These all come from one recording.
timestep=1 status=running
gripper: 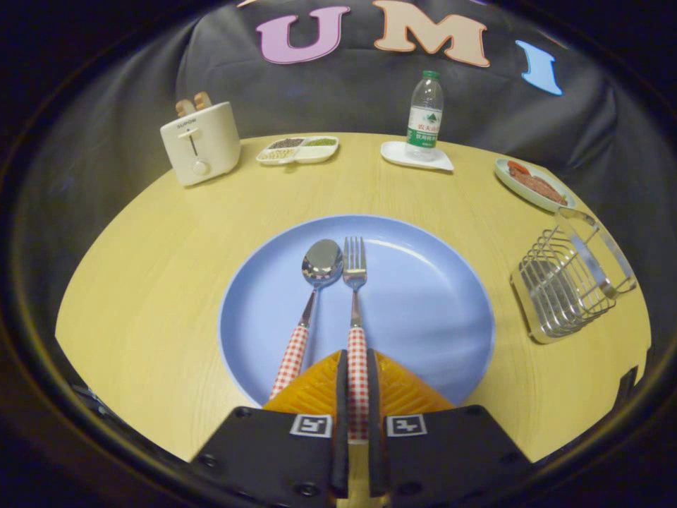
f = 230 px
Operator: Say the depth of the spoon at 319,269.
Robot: About 20.5 cm
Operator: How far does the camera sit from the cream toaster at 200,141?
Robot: About 30.1 cm
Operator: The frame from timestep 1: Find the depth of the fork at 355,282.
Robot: About 20.2 cm
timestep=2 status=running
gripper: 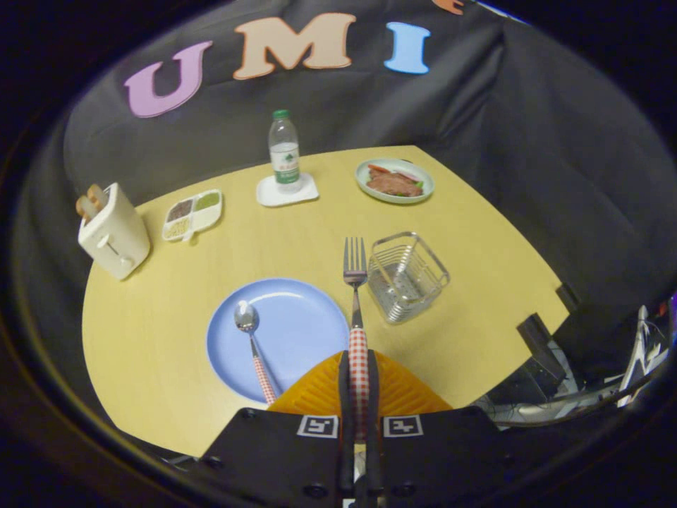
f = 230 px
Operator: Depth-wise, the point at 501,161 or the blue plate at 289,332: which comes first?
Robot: The blue plate at 289,332
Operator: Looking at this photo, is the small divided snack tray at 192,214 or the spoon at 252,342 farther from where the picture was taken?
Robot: The small divided snack tray
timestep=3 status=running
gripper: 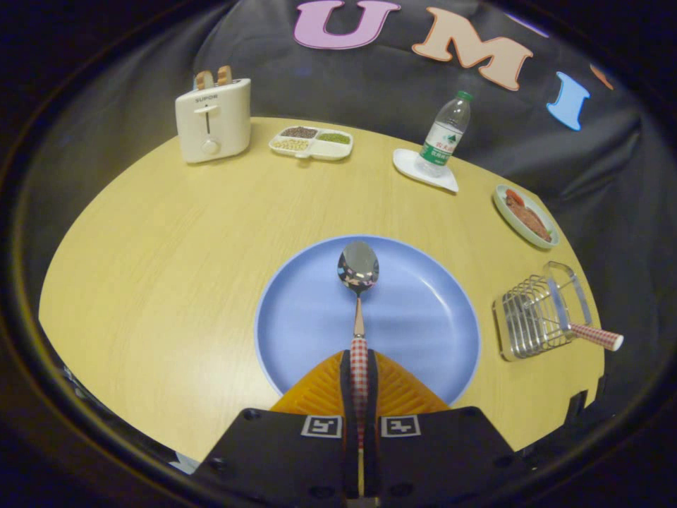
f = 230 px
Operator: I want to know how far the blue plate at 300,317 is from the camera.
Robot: About 20.1 cm
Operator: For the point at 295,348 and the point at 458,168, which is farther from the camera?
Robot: The point at 458,168
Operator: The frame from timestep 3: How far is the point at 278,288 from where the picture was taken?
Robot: About 20.3 cm
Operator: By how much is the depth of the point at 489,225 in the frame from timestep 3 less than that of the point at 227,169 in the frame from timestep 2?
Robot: 27.1 cm
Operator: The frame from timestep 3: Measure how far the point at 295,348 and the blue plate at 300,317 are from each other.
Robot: About 3.3 cm
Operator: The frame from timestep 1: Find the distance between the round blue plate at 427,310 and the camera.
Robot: About 17.8 cm
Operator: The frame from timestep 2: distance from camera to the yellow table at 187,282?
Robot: About 36.7 cm
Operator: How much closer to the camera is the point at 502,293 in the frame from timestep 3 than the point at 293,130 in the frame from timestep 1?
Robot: 35.7 cm
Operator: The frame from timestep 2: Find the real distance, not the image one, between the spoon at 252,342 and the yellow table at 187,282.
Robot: About 19.7 cm
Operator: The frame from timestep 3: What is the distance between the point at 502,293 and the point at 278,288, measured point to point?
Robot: About 29.7 cm
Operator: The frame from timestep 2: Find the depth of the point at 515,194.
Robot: About 71.7 cm
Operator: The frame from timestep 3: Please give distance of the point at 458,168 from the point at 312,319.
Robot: About 58.5 cm
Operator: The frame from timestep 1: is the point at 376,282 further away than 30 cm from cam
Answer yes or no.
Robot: No
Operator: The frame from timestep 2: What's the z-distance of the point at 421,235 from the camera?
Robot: About 45.5 cm
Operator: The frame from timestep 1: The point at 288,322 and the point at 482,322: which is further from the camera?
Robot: The point at 288,322
